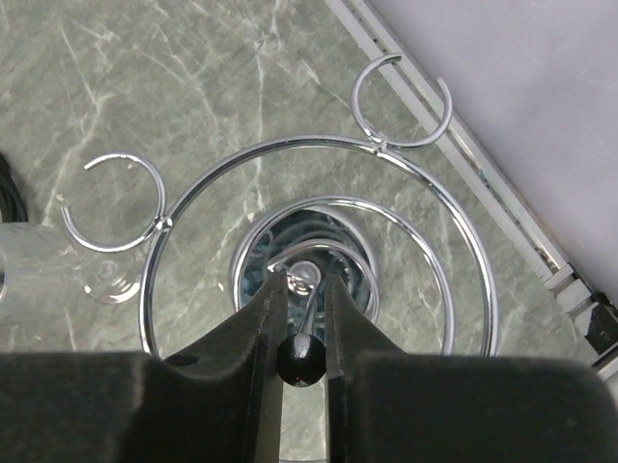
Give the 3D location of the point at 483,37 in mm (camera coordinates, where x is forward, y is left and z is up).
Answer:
(353, -151, 168)

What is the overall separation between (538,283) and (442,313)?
4.03 inches

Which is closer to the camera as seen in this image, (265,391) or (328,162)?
(265,391)

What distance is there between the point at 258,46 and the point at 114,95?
157mm

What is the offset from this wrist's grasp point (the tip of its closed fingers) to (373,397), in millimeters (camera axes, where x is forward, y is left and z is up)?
(-116, -6, 5)

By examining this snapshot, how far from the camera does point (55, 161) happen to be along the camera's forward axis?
0.433 m

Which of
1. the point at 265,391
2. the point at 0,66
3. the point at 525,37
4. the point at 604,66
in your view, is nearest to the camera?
the point at 265,391

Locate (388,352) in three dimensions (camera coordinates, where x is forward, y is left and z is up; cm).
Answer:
(7.9, -1.5, -2.3)

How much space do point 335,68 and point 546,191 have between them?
250 millimetres

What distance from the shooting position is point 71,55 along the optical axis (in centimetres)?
44.1

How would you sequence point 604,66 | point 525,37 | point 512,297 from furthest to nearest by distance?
point 512,297 → point 525,37 → point 604,66

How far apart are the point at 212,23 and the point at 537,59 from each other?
315 mm

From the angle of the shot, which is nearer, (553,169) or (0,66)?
(553,169)

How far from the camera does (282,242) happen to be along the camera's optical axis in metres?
0.416

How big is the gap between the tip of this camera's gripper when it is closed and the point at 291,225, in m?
0.268

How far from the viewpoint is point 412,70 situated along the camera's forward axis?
1.431ft

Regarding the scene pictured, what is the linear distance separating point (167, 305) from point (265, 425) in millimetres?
362

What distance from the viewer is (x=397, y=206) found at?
0.421 m

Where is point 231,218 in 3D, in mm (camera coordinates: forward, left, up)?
(424, 78, 13)

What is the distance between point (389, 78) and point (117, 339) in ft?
1.248

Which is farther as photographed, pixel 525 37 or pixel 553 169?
pixel 553 169

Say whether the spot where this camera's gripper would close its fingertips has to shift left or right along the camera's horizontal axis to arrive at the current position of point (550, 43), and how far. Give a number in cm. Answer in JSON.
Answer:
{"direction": "right", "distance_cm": 17.7}

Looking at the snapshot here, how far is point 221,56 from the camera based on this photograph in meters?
0.436

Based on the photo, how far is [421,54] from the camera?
44.2cm

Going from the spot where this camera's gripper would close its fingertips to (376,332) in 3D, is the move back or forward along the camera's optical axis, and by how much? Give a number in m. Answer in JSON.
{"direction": "back", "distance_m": 0.058}

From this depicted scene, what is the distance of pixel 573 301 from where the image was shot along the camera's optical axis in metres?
0.421

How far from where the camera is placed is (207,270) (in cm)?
42.1
